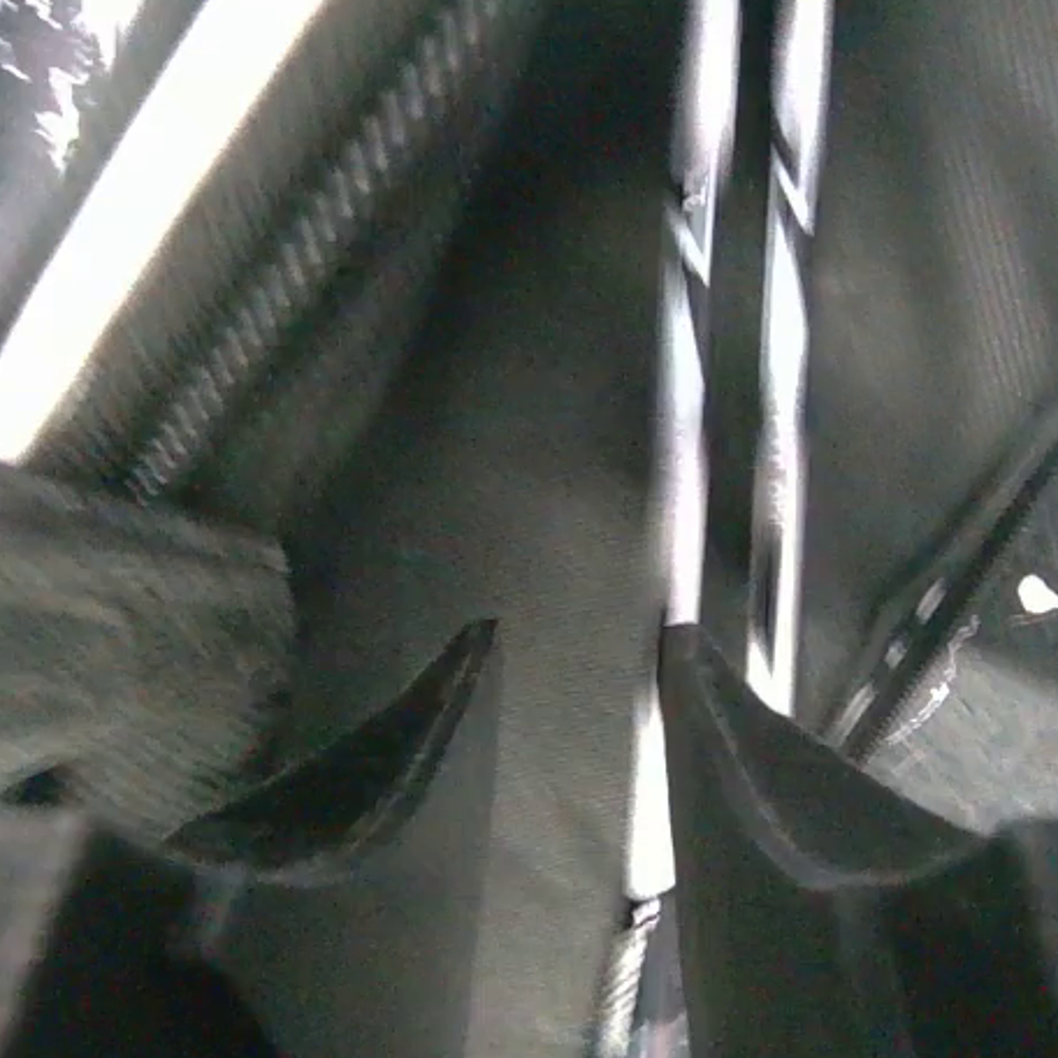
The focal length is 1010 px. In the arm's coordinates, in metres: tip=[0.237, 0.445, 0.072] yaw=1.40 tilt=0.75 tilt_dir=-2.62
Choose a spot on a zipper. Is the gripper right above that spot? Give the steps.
Zipper: pixel (915, 632)
Spot straight below the gripper: (713, 554)
Gap right in the picture: about 0.036 m
Gap up in the picture: about -0.011 m
Picture right, in the arm's axes = (cos(yaw), sin(yaw)) = (cos(1.40), sin(1.40)) = (0.170, 0.985)
Picture up, in the arm's axes = (-sin(yaw), cos(yaw)) = (-0.985, 0.170)
Move = gap right * picture right + gap up * picture up = 0.036 * (0.170, 0.985) + (-0.011) * (-0.985, 0.170) = (0.017, 0.034) m
Goal = tip + move = (0.237, 0.445) + (0.017, 0.034) = (0.254, 0.479) m
Distance to move = sqrt(0.017^2 + 0.034^2) = 0.038 m
Lined up (within 0.02 m)? 0.038 >= 0.02, so no
